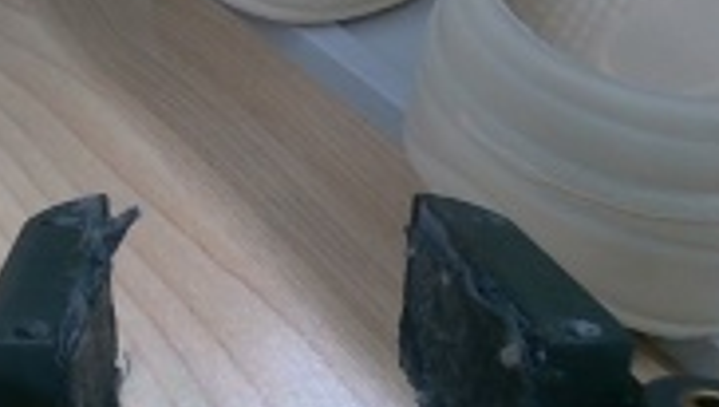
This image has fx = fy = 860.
Of the clogs seen at [626, 5] and the point at [302, 17], which has the smaller depth?
clogs seen at [626, 5]

Of the point at [673, 389] and the point at [551, 211], which has the smaller depth?
point at [673, 389]

Of the point at [69, 246] and the point at [231, 215], which has the smaller depth?
point at [69, 246]

Of the point at [65, 377] and the point at [649, 5], which has the smaller depth?
point at [65, 377]

